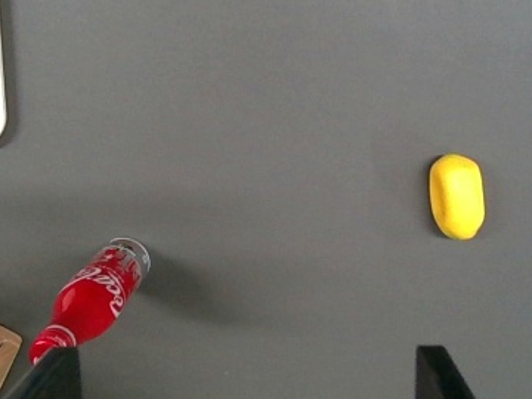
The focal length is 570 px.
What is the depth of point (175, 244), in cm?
58.9
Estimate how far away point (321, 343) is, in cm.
61.0
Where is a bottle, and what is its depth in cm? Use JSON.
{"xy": [87, 305], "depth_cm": 46.2}
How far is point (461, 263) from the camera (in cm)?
58.6
